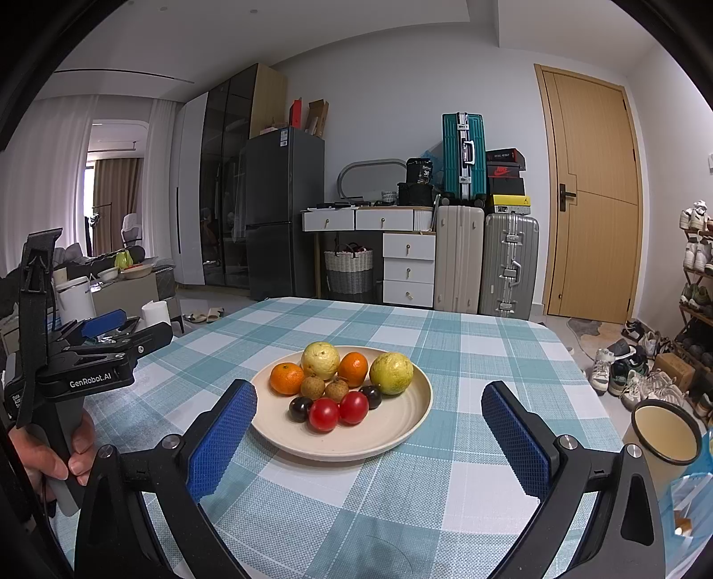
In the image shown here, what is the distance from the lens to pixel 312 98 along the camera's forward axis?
7.332 ft

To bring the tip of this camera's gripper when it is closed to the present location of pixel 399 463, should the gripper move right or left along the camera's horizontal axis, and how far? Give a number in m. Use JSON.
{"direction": "right", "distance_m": 0.024}

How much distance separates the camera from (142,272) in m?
0.920

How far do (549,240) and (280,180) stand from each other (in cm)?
229.9

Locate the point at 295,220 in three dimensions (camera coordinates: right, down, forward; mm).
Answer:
(-601, -715, 2099)

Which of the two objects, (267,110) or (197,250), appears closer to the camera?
(267,110)

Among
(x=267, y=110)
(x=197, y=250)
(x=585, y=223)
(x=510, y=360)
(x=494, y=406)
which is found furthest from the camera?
(x=197, y=250)

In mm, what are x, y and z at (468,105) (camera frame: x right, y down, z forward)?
(865, -1779, 1800)

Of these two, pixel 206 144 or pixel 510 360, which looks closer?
pixel 510 360

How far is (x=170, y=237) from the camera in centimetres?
274.6

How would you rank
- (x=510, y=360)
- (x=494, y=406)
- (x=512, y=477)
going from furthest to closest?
(x=510, y=360) > (x=512, y=477) > (x=494, y=406)

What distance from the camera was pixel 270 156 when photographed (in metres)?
1.957

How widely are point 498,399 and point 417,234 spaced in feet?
6.080

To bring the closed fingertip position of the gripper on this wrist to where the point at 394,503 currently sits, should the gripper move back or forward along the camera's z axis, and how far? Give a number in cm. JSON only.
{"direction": "forward", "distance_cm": 3.5}

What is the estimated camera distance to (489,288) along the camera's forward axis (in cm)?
169.8

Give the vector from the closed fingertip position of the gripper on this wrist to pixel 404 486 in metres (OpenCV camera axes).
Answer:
(0.026, 0.102, 0.051)

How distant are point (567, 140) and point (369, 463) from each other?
2.728m

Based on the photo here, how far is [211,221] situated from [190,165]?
811mm

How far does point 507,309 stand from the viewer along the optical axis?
1679 millimetres

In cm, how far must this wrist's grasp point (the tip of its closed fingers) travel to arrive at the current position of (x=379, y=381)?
15.7

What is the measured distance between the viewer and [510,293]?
164.9 centimetres

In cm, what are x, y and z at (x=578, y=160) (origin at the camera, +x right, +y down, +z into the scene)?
(182.6, -129.1, 159.7)

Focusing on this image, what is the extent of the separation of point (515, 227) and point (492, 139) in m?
0.975

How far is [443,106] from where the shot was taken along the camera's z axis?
1876mm

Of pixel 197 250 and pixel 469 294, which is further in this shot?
pixel 197 250

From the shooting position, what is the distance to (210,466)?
0.065 metres

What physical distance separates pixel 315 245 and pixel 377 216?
655 millimetres
